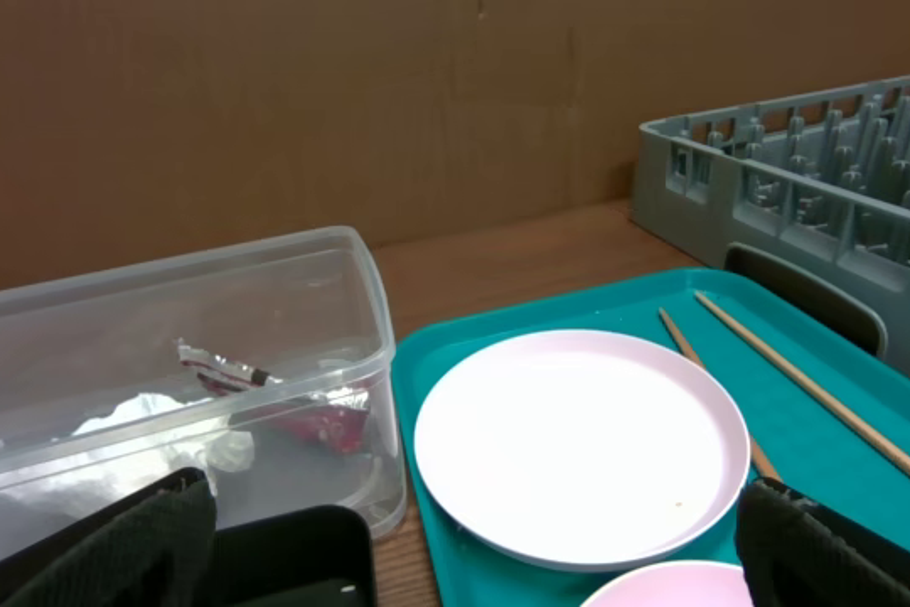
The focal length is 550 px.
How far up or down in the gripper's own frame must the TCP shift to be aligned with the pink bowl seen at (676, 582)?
Down: 109 millimeters.

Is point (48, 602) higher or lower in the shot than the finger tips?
Lower.

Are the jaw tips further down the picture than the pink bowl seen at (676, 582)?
No.

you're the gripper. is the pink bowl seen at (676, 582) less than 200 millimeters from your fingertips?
Yes.

